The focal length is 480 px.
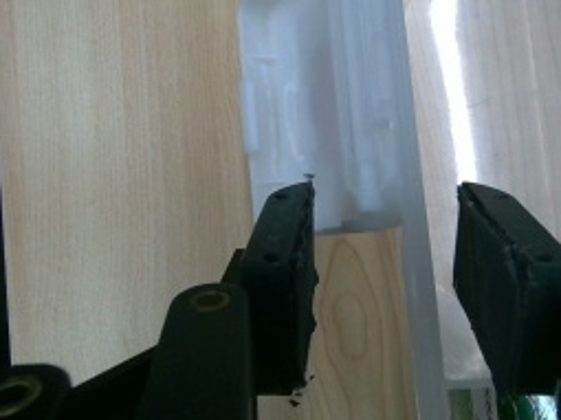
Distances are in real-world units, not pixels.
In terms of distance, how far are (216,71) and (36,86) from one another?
7.3 cm

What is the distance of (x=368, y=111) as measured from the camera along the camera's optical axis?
85mm

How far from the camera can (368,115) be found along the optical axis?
85 mm

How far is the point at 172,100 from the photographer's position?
19.3cm

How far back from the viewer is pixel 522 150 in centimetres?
16.9

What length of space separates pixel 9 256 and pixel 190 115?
0.089m

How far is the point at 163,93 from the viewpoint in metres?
0.194

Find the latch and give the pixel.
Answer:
(322, 93)

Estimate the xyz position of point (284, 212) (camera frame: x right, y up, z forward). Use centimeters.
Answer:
(0.1, 0.0, 9.5)

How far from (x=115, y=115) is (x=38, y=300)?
77 mm

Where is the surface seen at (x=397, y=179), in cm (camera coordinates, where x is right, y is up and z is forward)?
(2.1, 0.6, 8.5)

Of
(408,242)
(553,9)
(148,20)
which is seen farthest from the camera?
(148,20)

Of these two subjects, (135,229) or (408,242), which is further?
(135,229)

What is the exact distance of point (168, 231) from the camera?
191 millimetres

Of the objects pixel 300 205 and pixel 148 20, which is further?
pixel 148 20

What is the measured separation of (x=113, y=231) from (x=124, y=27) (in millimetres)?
81

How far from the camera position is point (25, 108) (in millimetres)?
202

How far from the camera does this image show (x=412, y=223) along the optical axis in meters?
0.085
